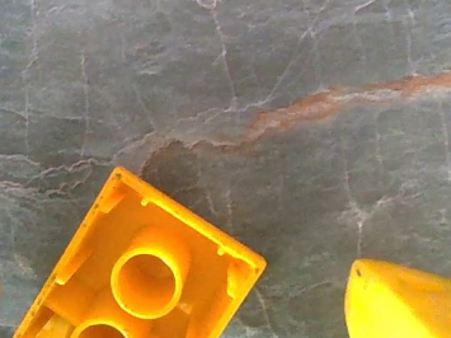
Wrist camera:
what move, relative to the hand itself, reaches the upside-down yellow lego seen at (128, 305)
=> left by 0.8 cm; down by 0.4 cm; back by 0.2 cm
